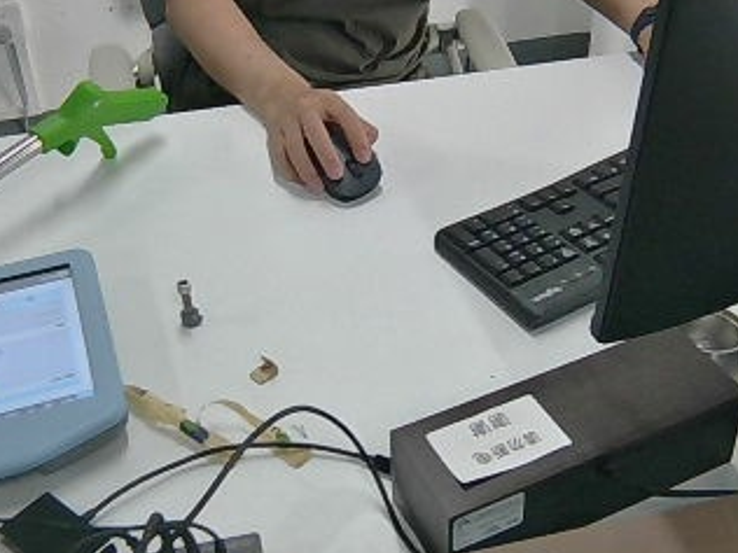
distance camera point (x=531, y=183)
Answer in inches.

40.4 in

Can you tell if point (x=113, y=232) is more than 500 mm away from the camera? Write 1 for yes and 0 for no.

1

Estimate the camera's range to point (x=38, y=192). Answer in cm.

104.0 cm

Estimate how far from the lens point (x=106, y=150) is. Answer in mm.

1064 mm

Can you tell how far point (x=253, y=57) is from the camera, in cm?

115.0 cm

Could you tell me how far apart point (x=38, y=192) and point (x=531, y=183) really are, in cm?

47.1 cm

